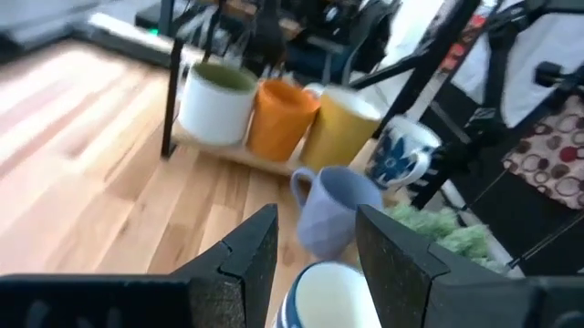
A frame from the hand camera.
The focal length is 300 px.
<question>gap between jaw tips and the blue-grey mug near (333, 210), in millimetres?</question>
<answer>approx. 240 mm</answer>
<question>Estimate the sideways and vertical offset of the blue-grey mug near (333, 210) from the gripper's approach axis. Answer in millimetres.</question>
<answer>right: 35 mm and down: 110 mm</answer>
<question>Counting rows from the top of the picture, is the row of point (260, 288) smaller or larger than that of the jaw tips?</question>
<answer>larger</answer>
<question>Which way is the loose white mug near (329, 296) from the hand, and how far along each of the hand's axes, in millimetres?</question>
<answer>right: 18 mm, down: 124 mm and forward: 91 mm</answer>
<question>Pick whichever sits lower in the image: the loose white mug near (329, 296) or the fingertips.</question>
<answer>the loose white mug near (329, 296)</answer>
